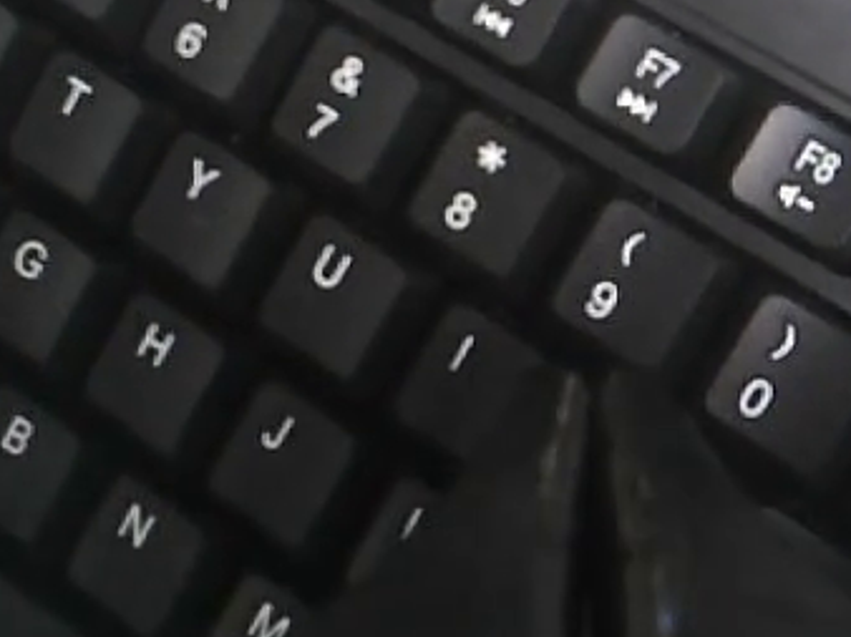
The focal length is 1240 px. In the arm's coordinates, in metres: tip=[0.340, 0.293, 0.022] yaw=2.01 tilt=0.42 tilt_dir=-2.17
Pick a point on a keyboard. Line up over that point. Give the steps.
Keyboard: at (255, 99)
Where the gripper would land: (613, 493)
Error right in the picture ≈ -0.044 m
Error up in the picture ≈ 0.041 m
Picture right, in the arm's axes = (cos(yaw), sin(yaw)) = (cos(2.01), sin(2.01)) = (-0.425, 0.905)
Picture up, in the arm's axes = (-sin(yaw), cos(yaw)) = (-0.905, -0.425)
Move = error right × picture right + error up × picture up = -0.044 × (-0.425, 0.905) + 0.041 × (-0.905, -0.425) = (-0.018, -0.057) m
New position = tip + move = (0.340, 0.293) + (-0.018, -0.057) = (0.322, 0.236) m
Distance to move = √((-0.018)² + (-0.057)²) = 0.060 m
Lined up before the move (within 0.02 m)? 0.060 ≥ 0.02, so no
